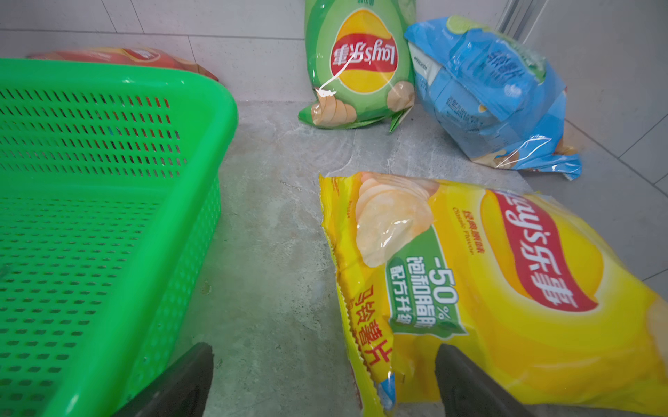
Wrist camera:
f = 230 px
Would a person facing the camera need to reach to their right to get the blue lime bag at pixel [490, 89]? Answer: no
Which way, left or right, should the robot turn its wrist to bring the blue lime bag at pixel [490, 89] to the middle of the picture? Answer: right
